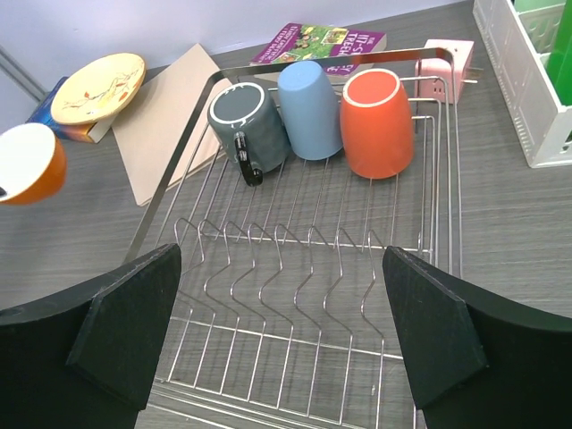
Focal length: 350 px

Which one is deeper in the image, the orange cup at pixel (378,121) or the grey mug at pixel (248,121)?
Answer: grey mug
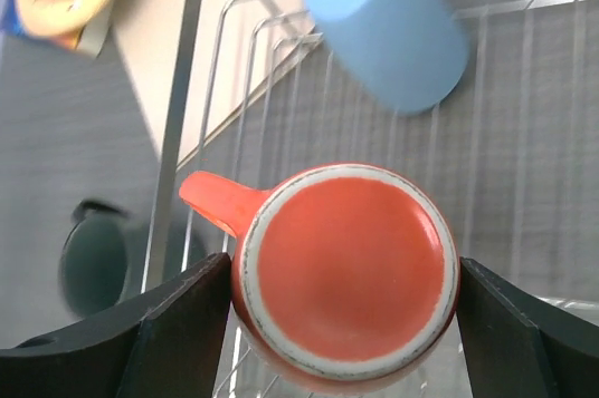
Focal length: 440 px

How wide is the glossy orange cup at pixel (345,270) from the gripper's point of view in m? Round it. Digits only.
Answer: 0.06
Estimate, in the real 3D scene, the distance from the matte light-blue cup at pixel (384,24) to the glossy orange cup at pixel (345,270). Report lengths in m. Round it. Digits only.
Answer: 0.16
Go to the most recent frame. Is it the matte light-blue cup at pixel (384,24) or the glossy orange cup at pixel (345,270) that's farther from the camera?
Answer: matte light-blue cup
